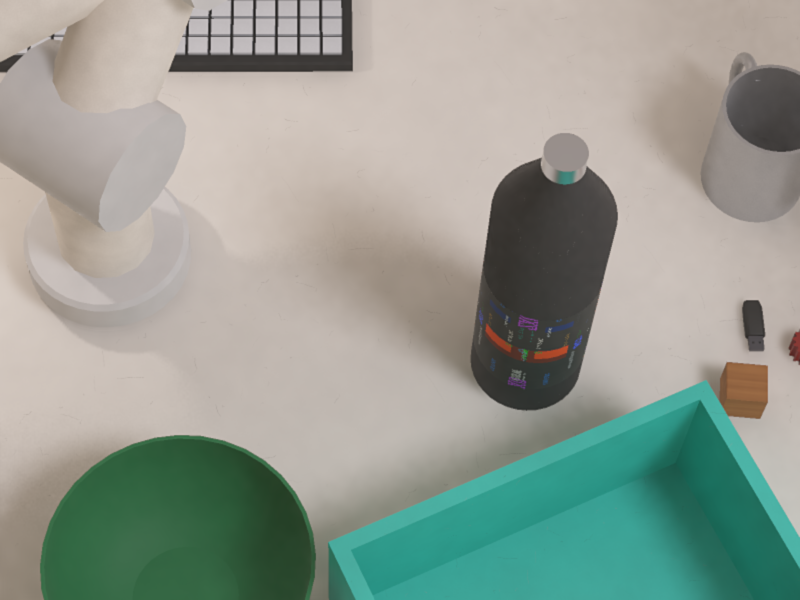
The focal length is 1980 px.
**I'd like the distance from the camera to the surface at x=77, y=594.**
That's 1.43 m.

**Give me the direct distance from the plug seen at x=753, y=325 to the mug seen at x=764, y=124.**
They're about 0.18 m apart.

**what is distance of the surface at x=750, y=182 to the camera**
Approximately 1.58 m.

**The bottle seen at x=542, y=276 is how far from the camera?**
The depth is 1.35 m.

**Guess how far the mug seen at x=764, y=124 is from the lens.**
1.65 m or so.

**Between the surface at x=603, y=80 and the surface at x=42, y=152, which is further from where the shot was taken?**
Probably the surface at x=603, y=80.

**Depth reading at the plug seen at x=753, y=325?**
Maybe 1.58 m.

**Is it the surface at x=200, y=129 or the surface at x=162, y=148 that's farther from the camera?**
That's the surface at x=200, y=129.

